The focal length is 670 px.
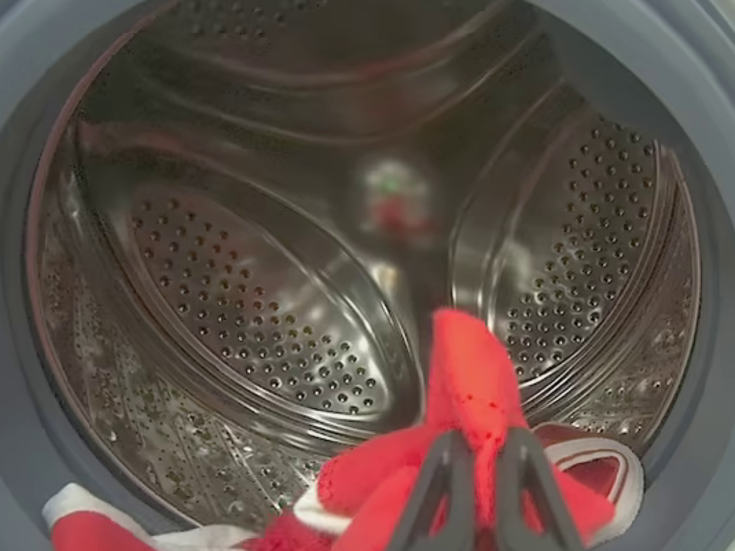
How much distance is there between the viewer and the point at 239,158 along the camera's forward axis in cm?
60.6

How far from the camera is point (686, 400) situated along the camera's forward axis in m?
0.28

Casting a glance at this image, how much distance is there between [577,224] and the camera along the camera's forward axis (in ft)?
1.91

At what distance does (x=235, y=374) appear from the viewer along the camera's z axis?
0.67 metres

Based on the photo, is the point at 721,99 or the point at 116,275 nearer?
the point at 721,99

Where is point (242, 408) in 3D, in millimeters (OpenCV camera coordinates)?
(-118, 131, 664)

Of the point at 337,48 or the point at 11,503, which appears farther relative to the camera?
the point at 337,48

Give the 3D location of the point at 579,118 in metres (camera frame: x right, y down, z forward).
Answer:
(0.174, -0.128, 0.550)

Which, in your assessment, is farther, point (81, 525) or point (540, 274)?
point (540, 274)

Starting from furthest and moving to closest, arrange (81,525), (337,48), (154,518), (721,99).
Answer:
(337,48) > (154,518) > (81,525) > (721,99)

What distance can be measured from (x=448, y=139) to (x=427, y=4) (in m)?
0.10

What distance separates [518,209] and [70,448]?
39.5cm

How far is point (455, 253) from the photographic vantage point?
23.72 inches

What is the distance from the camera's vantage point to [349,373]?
65.8 centimetres

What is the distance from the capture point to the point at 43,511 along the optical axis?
0.28m

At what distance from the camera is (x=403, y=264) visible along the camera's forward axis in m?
0.62

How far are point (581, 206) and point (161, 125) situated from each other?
35.5cm

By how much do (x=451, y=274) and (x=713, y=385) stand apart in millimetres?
360

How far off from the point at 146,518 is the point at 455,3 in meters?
0.42

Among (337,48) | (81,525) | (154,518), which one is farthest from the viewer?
(337,48)

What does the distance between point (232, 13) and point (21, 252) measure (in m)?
0.33

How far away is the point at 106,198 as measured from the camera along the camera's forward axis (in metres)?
0.62

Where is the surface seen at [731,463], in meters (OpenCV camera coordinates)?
(0.148, 0.075, 0.245)
